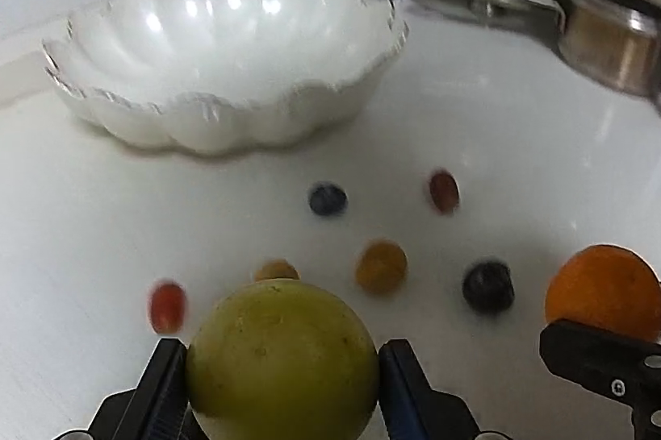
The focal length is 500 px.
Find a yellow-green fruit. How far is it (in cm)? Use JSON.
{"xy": [281, 366], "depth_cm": 9.8}
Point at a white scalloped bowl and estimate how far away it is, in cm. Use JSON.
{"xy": [240, 60], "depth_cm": 44.3}
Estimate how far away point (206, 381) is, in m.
0.103
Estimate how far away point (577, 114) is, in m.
0.398
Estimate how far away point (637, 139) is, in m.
0.375
